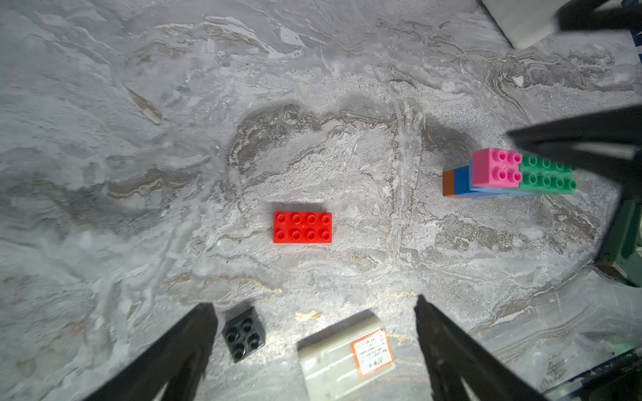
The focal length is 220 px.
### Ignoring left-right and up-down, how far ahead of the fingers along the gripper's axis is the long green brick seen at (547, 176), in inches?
Looks like 5.1 in.

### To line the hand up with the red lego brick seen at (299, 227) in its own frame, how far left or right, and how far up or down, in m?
It's 0.018 m left and 0.053 m down in the gripper's frame.

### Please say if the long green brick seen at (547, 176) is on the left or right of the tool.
From what I can see, right.

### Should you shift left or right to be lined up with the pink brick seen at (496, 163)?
For the pink brick seen at (496, 163), it's right.

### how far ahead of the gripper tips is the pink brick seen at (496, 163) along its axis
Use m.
About 0.129 m.

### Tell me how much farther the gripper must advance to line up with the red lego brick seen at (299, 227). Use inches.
5.3 in from the fingertips.

